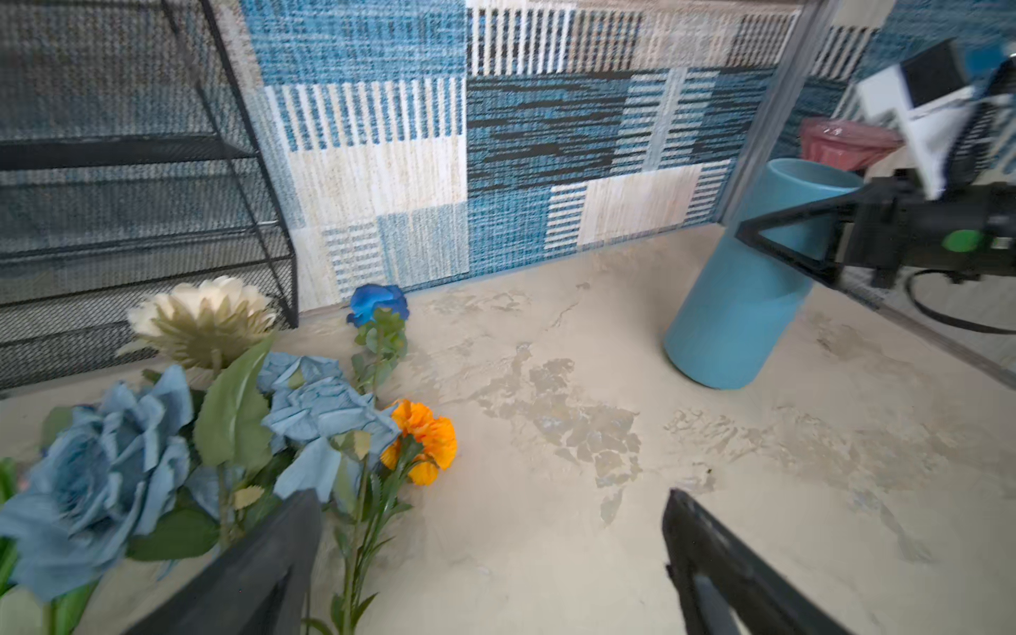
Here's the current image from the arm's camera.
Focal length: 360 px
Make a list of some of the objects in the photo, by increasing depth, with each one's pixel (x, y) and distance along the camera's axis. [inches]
1. blue artificial rose: [108, 478], 6.8 in
2. blue artificial rose: [312, 404], 9.7 in
3. white artificial flower: [208, 324], 10.5 in
4. orange artificial flower: [437, 436], 12.1 in
5. blue artificial rose: [366, 298], 15.9 in

